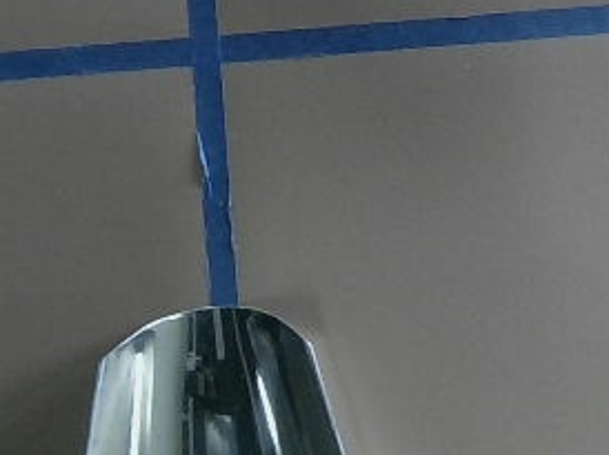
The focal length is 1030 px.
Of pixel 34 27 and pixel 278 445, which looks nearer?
pixel 278 445

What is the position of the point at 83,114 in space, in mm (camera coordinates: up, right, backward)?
(39, -76, -368)

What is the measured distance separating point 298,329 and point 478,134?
0.305 ft

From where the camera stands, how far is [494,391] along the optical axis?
0.355 meters

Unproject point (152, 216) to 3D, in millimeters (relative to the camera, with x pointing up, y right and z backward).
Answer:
(4, -53, -366)

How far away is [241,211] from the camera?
1.192 ft

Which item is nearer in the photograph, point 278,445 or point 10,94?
point 278,445

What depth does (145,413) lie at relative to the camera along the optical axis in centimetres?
34.9

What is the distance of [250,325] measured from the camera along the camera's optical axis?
35.6 centimetres

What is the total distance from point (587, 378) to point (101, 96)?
0.645 ft

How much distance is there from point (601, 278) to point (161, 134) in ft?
0.531

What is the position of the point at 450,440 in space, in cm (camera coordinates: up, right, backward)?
(-7.5, 5.1, -35.7)

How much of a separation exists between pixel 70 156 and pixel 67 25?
0.046 metres

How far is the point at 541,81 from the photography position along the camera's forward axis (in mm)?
353

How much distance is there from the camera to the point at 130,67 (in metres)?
0.367

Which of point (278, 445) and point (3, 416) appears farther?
point (3, 416)

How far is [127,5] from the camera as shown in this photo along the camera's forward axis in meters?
0.366

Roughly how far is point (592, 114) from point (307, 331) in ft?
0.411

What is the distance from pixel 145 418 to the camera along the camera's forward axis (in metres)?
0.349

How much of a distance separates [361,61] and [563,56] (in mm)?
71

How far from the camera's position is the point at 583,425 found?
0.352 meters
